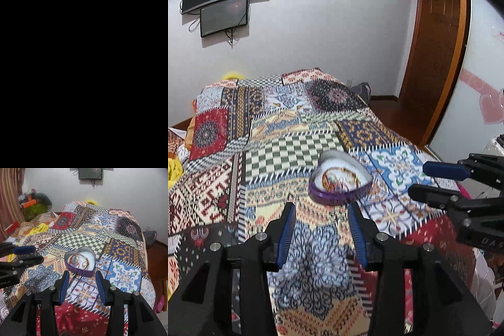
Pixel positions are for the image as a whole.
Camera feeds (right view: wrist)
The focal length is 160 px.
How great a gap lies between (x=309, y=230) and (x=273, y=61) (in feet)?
4.760

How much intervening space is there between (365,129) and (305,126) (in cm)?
16.0

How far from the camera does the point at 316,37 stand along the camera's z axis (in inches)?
42.70

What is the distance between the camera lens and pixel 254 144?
330 millimetres

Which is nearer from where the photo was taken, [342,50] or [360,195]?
[360,195]

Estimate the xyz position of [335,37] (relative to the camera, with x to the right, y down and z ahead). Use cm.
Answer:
(2.1, -125.6, 114.8)

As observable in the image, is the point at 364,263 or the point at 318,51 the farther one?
the point at 318,51

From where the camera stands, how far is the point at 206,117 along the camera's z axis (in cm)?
43.1

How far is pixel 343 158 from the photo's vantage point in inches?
11.08

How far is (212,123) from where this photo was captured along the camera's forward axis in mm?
437

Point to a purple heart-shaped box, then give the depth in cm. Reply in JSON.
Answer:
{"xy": [340, 192], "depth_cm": 22.0}

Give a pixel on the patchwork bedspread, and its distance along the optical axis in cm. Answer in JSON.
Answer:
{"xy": [276, 154], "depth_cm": 28.8}

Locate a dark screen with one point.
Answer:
[223,18]

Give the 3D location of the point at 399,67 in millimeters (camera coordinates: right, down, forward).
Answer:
(903, -1354, 1732)

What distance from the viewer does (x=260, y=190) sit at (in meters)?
0.245

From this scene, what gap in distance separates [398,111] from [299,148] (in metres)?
1.965

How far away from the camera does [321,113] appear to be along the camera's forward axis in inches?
23.42

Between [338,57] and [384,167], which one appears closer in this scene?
[384,167]

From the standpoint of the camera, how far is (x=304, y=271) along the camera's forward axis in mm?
168

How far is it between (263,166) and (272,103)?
0.374 metres
